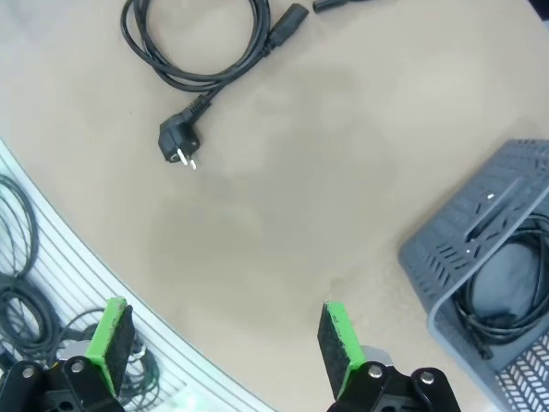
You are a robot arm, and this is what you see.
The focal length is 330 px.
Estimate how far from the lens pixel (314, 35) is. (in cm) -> 29.7 centimetres or so.
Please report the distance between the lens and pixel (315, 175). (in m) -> The camera is 0.330 metres from pixel (315, 175).
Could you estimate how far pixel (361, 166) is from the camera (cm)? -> Maybe 32.5 centimetres.
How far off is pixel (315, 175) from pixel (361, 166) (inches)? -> My estimate is 1.8 inches.
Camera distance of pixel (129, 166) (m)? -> Maybe 0.339 metres.
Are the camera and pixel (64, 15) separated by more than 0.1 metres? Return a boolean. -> True
